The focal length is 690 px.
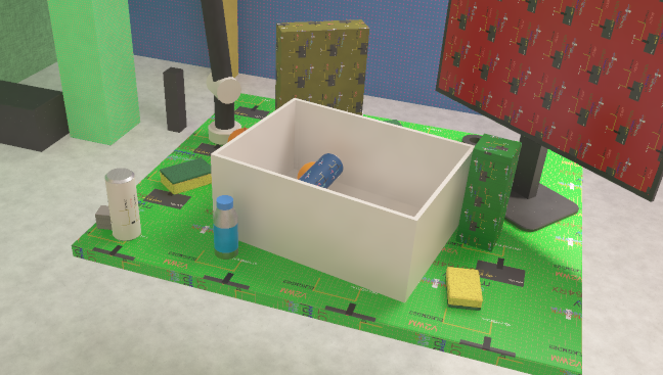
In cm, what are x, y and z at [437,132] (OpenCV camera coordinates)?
(26.6, -13.9, 174.9)

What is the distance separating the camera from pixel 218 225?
3.987 feet

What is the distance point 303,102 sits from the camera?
1455 millimetres

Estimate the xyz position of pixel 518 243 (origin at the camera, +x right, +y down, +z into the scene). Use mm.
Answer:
(362, 109, 1349)

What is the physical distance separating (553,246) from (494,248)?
11.7 centimetres

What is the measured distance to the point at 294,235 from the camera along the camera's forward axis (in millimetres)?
1230

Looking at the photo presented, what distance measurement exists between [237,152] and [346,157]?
26.2cm

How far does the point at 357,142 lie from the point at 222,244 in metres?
0.377

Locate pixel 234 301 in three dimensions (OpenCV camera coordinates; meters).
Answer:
(-0.359, 0.426, 2.534)

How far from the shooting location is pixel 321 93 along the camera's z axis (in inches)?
59.76

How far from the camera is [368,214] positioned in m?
1.129

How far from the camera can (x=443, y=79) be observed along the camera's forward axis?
1.575 metres

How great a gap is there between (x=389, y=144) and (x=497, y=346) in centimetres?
47.8

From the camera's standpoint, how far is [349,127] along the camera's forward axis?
142.8 cm

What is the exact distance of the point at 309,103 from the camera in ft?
4.753

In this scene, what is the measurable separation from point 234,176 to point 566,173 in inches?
31.55

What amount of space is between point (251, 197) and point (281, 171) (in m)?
0.268

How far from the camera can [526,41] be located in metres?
1.360
